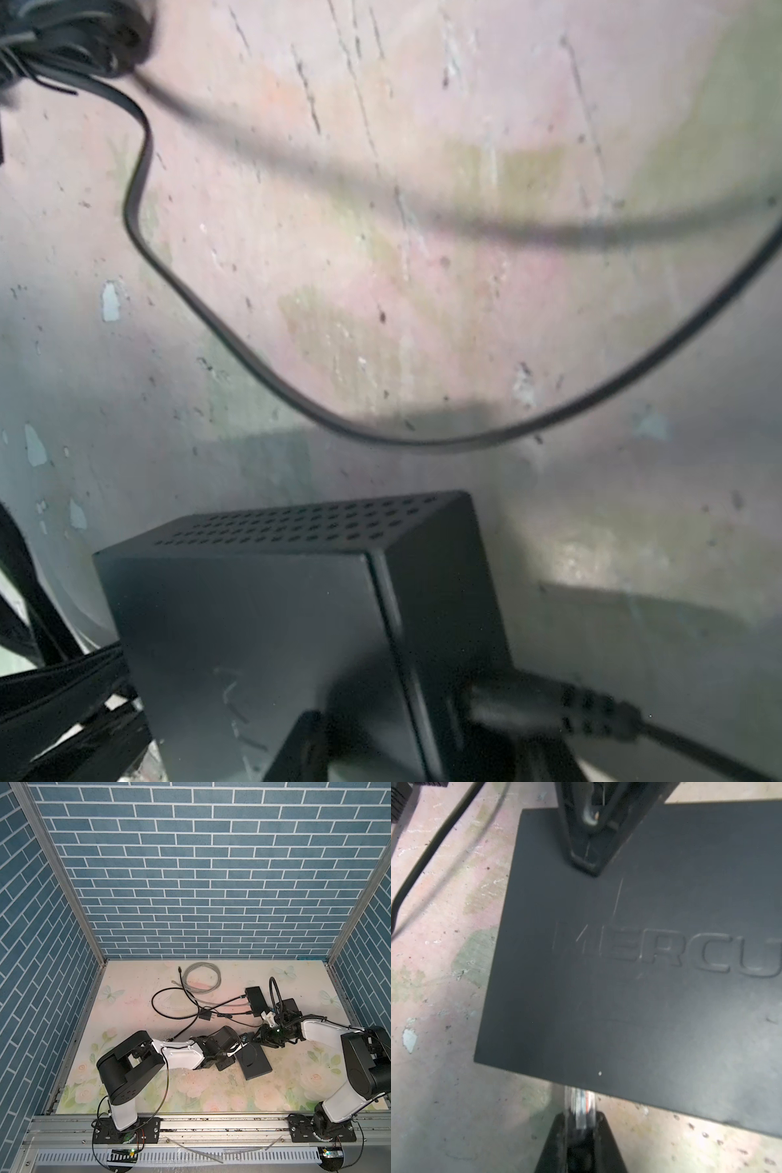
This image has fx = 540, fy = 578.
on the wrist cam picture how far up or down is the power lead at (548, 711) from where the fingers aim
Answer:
up by 0.018 meters
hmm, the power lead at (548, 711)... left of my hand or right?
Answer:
right
